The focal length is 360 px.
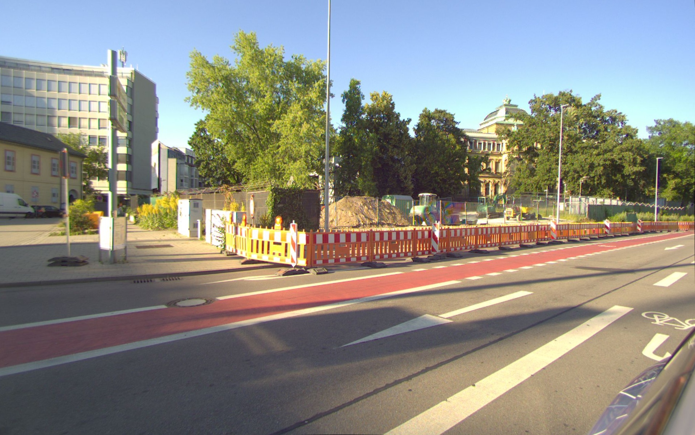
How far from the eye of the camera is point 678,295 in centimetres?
674

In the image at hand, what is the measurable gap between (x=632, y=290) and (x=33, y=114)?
296ft

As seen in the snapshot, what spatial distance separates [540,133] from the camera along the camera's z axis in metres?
64.5

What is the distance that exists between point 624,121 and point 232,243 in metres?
76.7

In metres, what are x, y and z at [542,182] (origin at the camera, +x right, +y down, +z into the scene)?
(38.38, -5.63, 69.04)

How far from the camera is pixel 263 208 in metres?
16.1

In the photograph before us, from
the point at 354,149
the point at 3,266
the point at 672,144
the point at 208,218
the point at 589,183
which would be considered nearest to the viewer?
the point at 3,266

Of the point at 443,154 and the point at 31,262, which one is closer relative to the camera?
the point at 31,262

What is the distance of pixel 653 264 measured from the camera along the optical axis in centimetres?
1100

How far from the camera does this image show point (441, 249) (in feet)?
44.7

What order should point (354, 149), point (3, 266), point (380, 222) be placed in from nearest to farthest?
point (3, 266) → point (380, 222) → point (354, 149)

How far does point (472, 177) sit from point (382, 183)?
36718mm

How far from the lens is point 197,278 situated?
8.64 m

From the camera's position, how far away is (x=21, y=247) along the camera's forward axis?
12.7 metres

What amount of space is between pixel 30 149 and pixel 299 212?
51878 millimetres

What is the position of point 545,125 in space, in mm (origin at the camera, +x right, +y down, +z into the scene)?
(36622, -15276, 64940)

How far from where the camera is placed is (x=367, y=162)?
46458mm

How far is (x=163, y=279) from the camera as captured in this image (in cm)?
867

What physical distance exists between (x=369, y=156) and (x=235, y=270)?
3761cm

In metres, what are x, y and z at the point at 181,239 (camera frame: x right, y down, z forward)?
(-7.18, 1.13, 16.00)

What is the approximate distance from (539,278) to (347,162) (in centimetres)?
4120

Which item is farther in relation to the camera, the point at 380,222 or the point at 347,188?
the point at 347,188

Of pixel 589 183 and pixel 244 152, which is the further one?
pixel 589 183
